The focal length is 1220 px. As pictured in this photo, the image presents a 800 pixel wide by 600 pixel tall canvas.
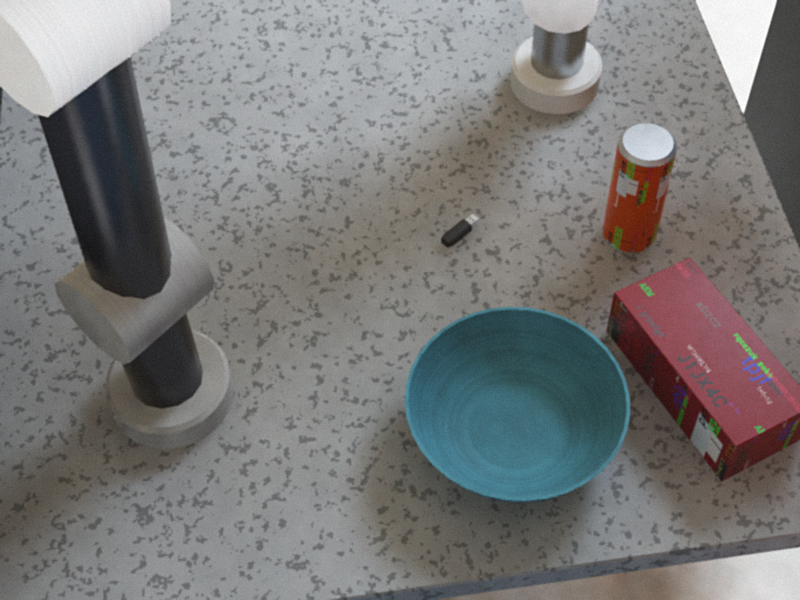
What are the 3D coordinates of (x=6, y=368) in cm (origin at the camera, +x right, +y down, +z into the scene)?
(-36.6, 6.4, 113.1)

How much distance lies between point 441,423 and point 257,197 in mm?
331

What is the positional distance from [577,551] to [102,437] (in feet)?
1.41

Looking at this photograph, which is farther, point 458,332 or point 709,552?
point 458,332

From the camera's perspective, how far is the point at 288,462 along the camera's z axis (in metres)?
1.07

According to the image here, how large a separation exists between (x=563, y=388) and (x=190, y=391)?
0.33 meters

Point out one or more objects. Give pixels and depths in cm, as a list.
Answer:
- can (638, 187): 110.7 cm
- box (706, 367): 103.8 cm

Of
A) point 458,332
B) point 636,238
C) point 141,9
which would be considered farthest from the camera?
point 636,238

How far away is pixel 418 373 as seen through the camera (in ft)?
3.47

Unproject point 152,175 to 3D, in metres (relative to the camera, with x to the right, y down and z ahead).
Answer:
(-0.172, -0.087, 0.847)

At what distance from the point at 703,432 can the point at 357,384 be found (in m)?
0.31

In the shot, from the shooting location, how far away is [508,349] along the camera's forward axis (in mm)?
1102

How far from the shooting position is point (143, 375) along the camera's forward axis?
1019 mm

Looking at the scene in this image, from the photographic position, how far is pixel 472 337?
109.3 centimetres

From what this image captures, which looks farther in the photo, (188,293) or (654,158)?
(654,158)

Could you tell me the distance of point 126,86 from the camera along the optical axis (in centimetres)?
75.4

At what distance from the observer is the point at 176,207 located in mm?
1239

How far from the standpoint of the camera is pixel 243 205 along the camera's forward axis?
4.061ft
